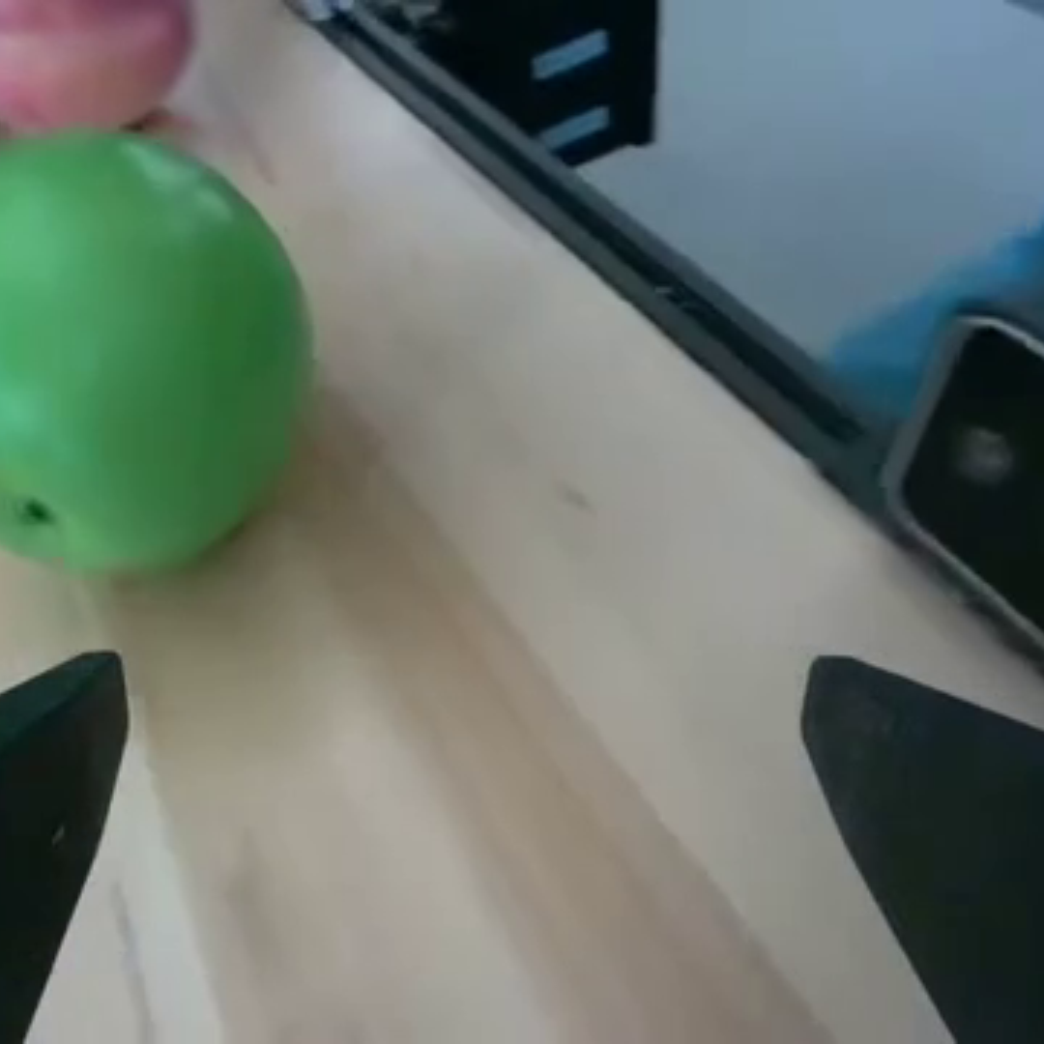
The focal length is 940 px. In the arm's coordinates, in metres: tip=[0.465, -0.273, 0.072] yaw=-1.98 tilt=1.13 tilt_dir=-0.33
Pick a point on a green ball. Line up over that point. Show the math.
Green ball: pixel (91, 355)
Spot straight below the gripper: (507, 898)
Error right in the picture: about -0.057 m
Error up in the picture: about 0.064 m
Picture right, in the arm's axes = (cos(yaw), sin(yaw)) = (cos(-1.98), sin(-1.98)) = (-0.398, -0.917)
Picture up, in the arm's axes = (-sin(yaw), cos(yaw)) = (0.917, -0.398)
Move = error right * picture right + error up * picture up = -0.057 * (-0.398, -0.917) + 0.064 * (0.917, -0.398) = (0.081, 0.027) m
Target = tip + move = (0.465, -0.273) + (0.081, 0.027) = (0.546, -0.246) m
Length of the move = sqrt(0.081^2 + 0.027^2) = 0.085 m
Lined up to begin with (within 0.02 m)? 0.085 >= 0.02, so no
